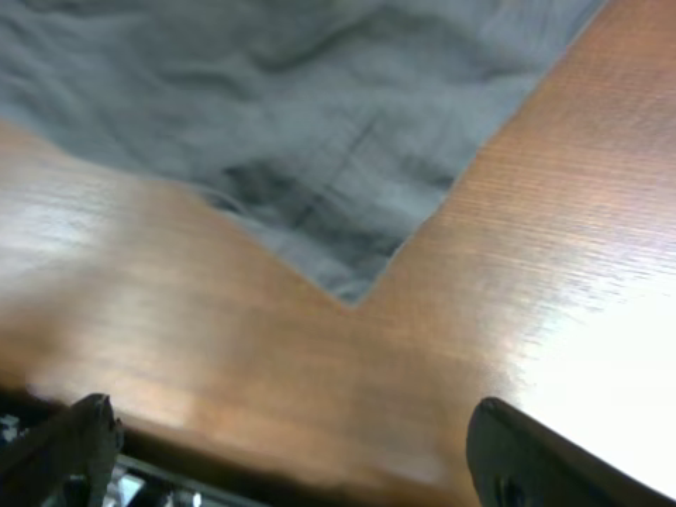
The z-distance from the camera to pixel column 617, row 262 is twenty-three centimetres.
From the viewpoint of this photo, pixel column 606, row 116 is twenty-one centimetres away.
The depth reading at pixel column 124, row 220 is twenty-eight centimetres.
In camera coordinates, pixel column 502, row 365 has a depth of twenty-six centimetres.
